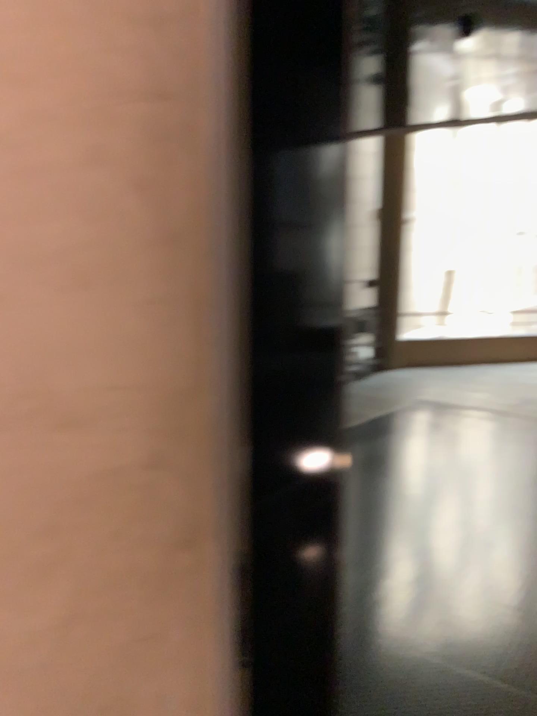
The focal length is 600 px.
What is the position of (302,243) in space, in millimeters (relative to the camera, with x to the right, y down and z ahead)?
(52, -181, 969)

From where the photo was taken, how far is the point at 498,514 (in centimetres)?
380

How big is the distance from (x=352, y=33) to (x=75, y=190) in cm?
59

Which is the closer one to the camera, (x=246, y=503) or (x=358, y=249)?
(x=246, y=503)

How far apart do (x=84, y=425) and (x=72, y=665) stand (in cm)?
29

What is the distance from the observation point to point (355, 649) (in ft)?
8.09

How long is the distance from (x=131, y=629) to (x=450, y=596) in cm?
252

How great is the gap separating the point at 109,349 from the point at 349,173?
544 millimetres

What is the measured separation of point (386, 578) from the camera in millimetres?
3066

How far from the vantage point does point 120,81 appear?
25.4 inches

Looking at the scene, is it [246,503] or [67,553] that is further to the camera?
[246,503]

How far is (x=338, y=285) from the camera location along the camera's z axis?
40.5 inches

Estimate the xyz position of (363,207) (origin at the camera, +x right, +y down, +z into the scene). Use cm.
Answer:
(16, -26, 105)

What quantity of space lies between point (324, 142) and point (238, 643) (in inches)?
30.6

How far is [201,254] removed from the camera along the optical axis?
0.75 metres

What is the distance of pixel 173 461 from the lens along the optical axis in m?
0.76

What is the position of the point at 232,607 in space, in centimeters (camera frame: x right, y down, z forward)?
(-5, 35, 85)

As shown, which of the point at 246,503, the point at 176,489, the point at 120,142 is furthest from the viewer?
the point at 246,503

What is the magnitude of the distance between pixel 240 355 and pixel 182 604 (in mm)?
338

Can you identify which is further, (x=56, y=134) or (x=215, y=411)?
(x=215, y=411)

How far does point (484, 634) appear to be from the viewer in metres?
2.60

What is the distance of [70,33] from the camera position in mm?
606

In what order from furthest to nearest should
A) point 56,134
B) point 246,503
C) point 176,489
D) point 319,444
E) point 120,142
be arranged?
1. point 319,444
2. point 246,503
3. point 176,489
4. point 120,142
5. point 56,134
